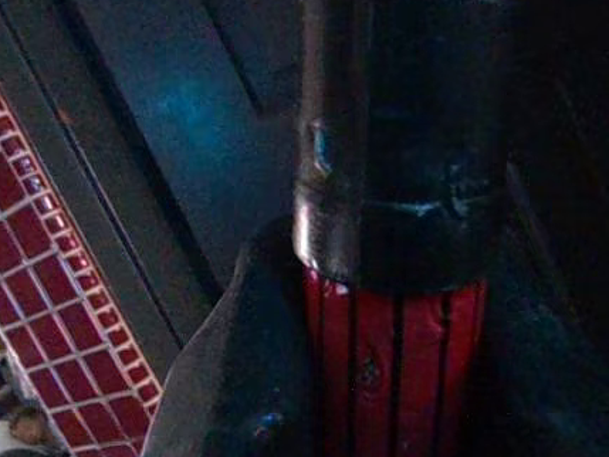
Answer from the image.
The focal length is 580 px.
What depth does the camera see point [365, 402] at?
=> 6.5 centimetres or so.
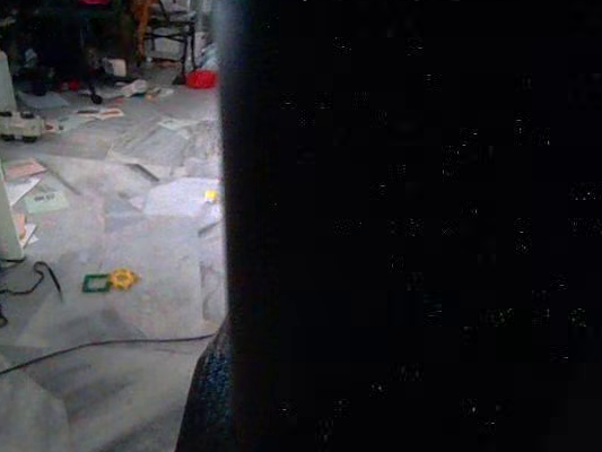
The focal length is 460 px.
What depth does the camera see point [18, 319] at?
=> 106.9 centimetres or so.
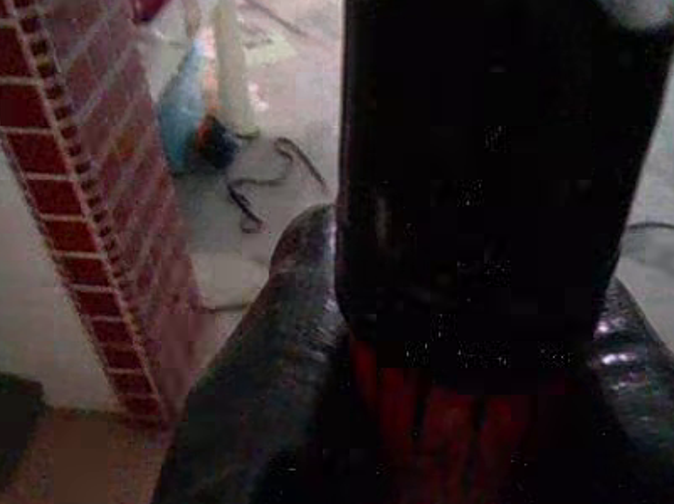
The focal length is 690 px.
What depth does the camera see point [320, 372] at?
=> 6.1 centimetres or so.
